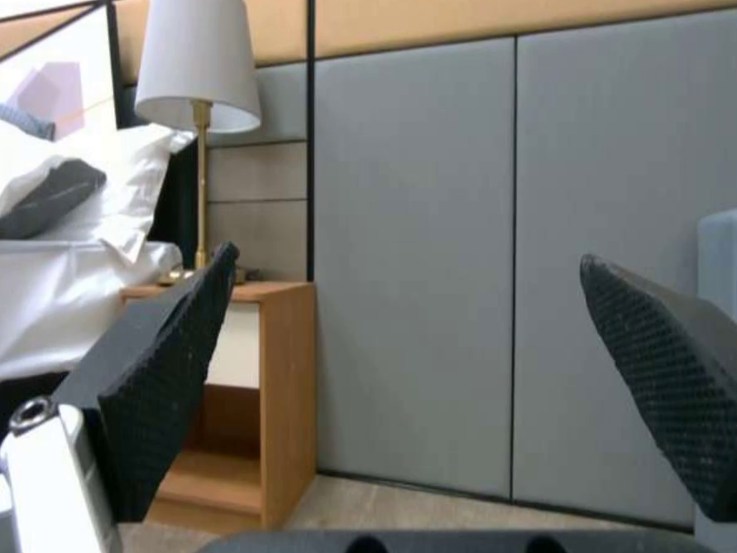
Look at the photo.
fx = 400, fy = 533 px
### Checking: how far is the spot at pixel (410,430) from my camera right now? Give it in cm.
112.1

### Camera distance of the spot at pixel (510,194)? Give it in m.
1.020

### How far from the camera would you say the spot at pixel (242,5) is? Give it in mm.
1062

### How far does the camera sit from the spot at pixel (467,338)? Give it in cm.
106.6

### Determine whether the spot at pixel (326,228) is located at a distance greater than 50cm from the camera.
Yes

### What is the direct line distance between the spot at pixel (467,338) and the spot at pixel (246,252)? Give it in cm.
67.4

